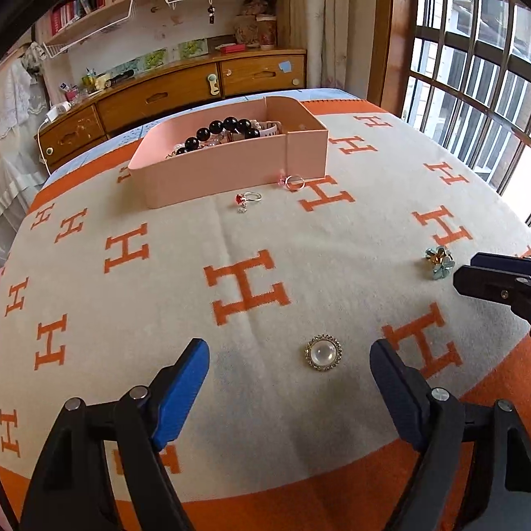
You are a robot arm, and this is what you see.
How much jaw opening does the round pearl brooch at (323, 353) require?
1.9 centimeters
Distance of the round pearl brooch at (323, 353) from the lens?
13.0 centimeters
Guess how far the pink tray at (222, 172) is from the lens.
19.4 centimeters
